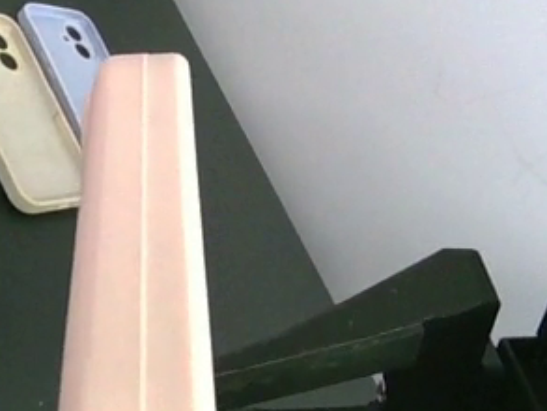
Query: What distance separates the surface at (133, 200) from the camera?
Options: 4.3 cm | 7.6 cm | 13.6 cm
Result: 7.6 cm
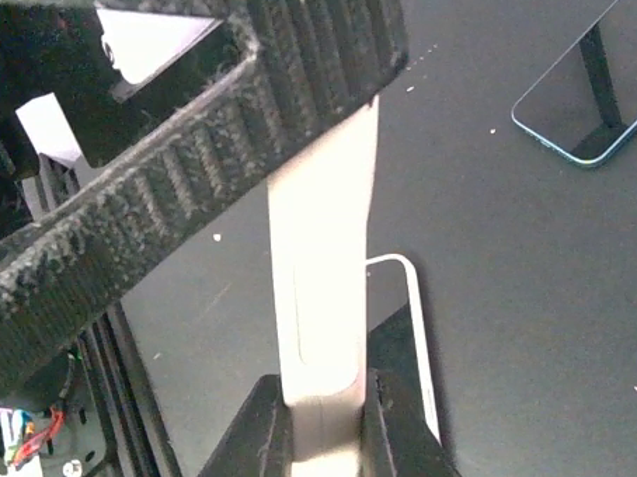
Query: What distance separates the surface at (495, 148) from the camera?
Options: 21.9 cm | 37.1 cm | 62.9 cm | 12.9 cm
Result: 37.1 cm
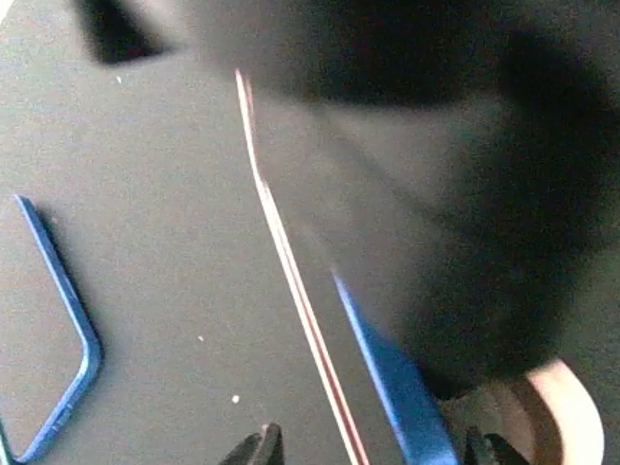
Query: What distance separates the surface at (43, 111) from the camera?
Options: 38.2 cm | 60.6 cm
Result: 38.2 cm
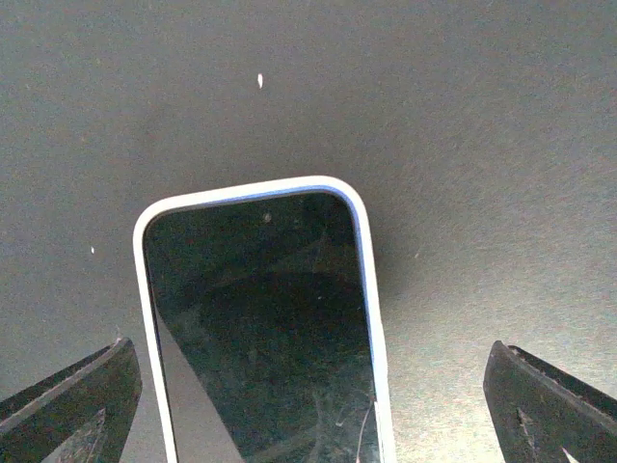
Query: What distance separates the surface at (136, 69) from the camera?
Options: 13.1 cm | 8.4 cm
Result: 13.1 cm
